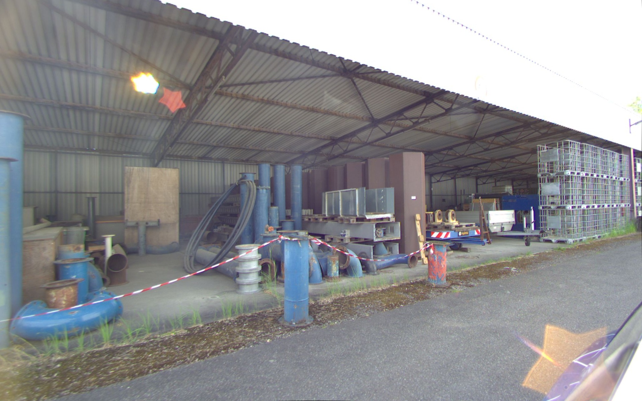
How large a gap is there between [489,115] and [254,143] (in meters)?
11.2

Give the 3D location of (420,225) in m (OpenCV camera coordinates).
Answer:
(2.60, 0.69, 8.27)

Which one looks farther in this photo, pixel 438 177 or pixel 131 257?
pixel 438 177

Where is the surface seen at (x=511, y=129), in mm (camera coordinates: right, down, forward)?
(9913, -3298, 16874)

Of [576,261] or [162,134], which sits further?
[162,134]

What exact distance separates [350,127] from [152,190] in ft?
28.7

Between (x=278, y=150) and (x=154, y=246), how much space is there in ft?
29.1

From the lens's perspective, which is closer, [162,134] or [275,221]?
[275,221]

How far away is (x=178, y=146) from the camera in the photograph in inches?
640

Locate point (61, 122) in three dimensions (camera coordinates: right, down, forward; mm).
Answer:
(-9257, -2591, 12032)

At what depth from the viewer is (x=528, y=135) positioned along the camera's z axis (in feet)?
64.0

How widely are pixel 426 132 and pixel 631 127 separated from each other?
907 centimetres

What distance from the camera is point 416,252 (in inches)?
328

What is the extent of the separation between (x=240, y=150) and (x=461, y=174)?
23101 mm

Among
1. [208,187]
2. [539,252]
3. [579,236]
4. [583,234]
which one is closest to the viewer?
[539,252]

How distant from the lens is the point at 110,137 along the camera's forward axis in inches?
558

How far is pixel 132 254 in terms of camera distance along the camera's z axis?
10.6m

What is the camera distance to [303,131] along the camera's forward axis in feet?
50.6

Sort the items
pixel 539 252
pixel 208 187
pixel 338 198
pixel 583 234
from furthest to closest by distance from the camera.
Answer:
pixel 208 187 → pixel 583 234 → pixel 539 252 → pixel 338 198

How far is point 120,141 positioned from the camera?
14695 mm

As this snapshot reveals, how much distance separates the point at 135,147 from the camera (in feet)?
51.9

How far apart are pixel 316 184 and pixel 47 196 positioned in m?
12.2

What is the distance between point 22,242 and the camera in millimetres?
4326
